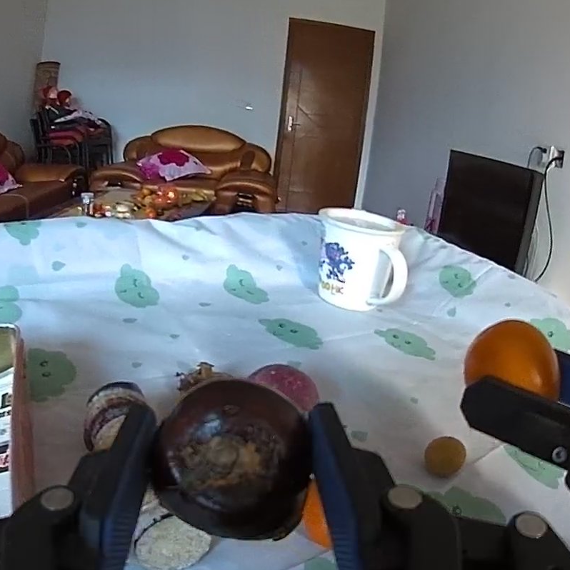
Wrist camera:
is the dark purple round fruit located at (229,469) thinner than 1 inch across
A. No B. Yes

A

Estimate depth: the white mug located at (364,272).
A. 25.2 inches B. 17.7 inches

B

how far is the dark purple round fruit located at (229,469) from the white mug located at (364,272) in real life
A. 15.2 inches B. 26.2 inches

A

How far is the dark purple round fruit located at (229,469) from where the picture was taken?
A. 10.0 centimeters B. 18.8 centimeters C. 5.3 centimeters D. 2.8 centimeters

A

